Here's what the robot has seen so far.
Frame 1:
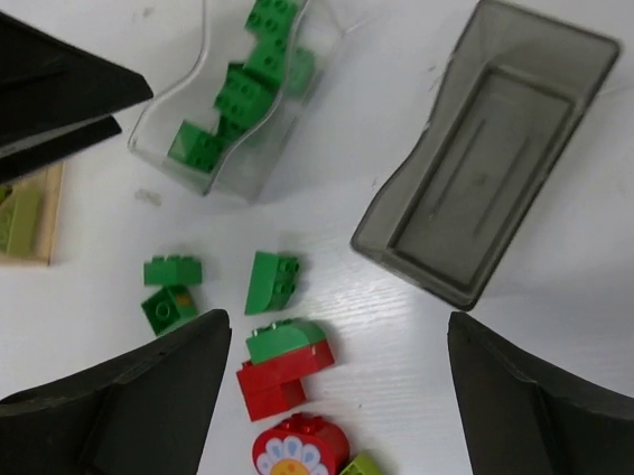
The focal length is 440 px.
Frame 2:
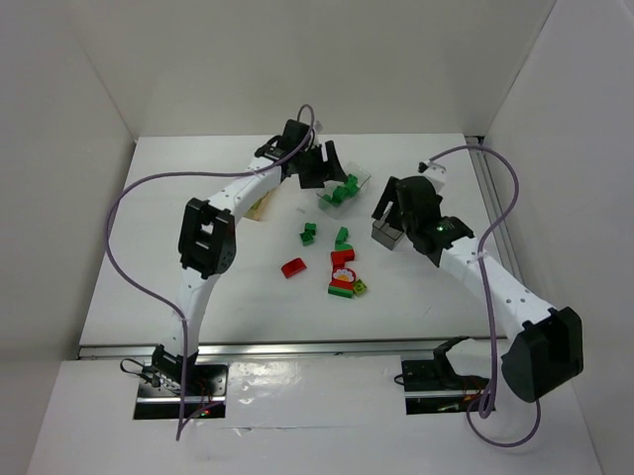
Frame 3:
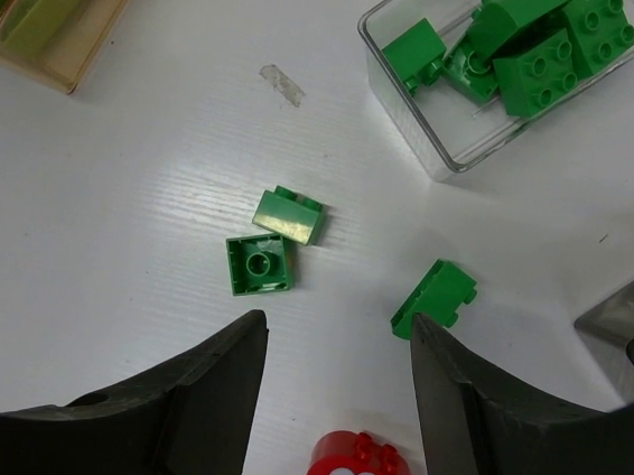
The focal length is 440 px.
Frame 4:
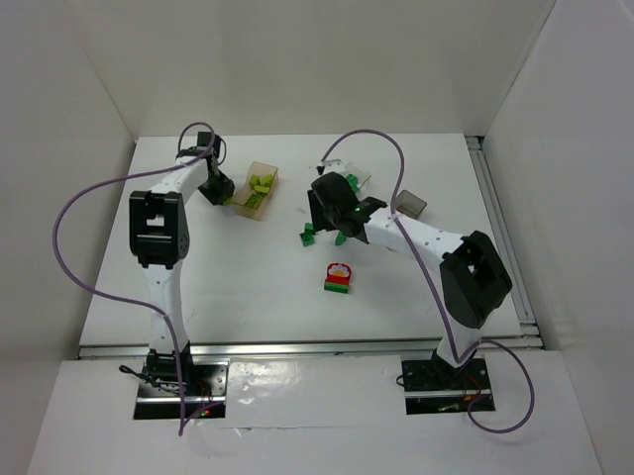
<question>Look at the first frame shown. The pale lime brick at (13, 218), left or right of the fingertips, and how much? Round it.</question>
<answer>Left: 12 inches</answer>
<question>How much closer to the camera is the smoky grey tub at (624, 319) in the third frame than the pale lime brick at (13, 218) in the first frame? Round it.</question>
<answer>7 inches</answer>
